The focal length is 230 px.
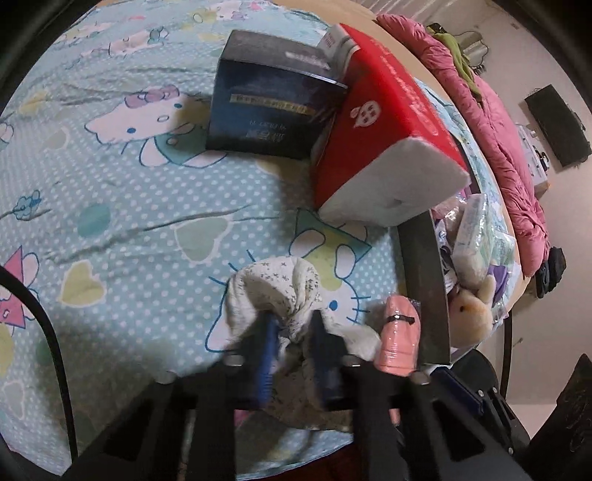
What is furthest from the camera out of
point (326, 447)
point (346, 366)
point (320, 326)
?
point (326, 447)

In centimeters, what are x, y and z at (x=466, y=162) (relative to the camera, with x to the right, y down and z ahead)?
(29.9, -16.8, 28.5)

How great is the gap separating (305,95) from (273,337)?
0.13 m

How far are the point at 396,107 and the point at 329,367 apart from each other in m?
0.12

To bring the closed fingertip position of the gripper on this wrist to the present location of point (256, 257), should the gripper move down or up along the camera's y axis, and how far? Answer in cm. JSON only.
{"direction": "up", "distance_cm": 3.6}

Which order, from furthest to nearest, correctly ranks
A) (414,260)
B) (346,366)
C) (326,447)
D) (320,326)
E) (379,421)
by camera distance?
1. (414,260)
2. (326,447)
3. (320,326)
4. (346,366)
5. (379,421)

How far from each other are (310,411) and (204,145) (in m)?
0.17

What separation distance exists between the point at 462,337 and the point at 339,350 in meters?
0.14

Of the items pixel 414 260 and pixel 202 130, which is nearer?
pixel 202 130

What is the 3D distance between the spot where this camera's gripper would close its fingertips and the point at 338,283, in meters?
0.04

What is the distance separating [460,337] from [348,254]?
121mm

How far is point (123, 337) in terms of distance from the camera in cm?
8.6

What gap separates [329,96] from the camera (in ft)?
0.36

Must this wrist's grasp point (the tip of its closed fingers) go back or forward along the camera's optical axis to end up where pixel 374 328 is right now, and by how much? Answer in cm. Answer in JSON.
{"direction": "forward", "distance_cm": 2.3}

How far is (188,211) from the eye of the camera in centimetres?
11.7

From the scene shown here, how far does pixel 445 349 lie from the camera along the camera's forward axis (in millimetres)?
139

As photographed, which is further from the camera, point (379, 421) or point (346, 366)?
point (346, 366)

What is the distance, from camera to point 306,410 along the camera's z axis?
0.10 m

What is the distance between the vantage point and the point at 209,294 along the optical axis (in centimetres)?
11.4

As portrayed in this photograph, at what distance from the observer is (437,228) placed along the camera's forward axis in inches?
6.40

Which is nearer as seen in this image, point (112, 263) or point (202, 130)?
point (112, 263)

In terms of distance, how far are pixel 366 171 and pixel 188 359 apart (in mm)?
131

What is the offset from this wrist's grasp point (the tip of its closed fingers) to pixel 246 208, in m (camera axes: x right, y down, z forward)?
(-0.029, -0.065, 0.003)

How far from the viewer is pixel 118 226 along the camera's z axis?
96 millimetres

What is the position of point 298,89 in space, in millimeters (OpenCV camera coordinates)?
(3, -96, 103)

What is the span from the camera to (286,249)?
139mm

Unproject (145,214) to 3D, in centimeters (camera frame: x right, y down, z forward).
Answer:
(-8.2, -2.5, 10.5)
